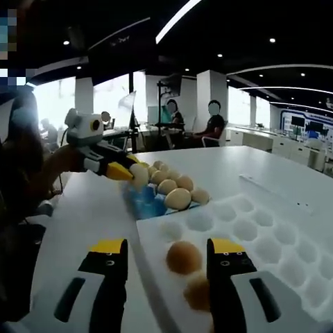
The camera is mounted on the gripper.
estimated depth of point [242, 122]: 5407 millimeters
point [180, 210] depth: 255 millimeters
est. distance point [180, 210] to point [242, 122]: 6347 millimeters
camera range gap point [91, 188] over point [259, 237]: 230 millimeters
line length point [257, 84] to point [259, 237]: 6392 millimeters
